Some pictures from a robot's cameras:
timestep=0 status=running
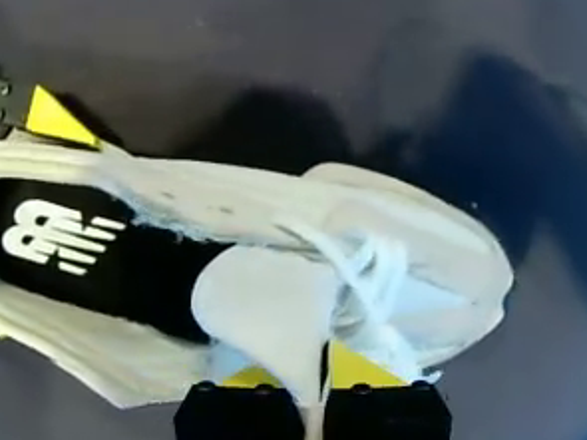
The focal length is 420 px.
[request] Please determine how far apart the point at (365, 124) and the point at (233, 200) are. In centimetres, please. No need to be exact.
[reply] 12
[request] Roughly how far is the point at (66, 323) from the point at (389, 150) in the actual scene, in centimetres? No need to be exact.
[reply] 18
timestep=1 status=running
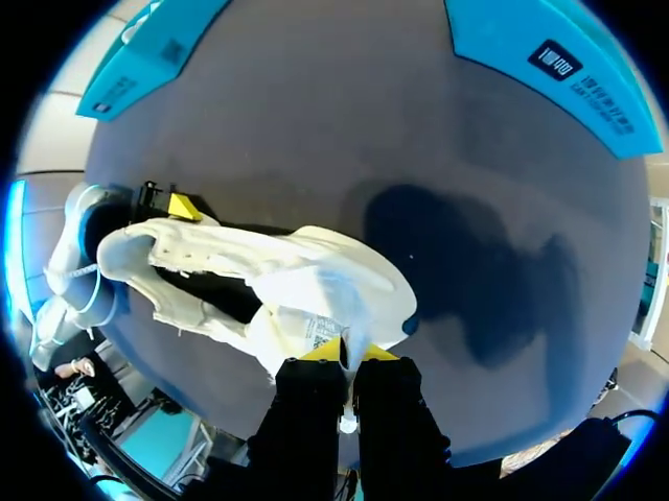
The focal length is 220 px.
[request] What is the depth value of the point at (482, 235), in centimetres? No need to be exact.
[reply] 18
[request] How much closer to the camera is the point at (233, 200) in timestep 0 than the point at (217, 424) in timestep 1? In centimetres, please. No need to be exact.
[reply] 15
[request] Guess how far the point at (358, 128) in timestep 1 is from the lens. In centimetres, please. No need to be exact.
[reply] 18
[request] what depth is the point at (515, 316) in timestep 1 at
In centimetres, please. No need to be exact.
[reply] 19
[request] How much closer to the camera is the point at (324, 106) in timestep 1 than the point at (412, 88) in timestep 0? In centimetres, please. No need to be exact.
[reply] 4
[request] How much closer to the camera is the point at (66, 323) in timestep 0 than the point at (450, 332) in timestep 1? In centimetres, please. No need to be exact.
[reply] 4
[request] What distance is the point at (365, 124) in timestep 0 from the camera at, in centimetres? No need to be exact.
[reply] 22
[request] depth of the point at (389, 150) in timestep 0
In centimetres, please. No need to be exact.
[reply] 23
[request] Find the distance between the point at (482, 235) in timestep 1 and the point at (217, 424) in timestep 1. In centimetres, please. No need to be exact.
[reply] 53
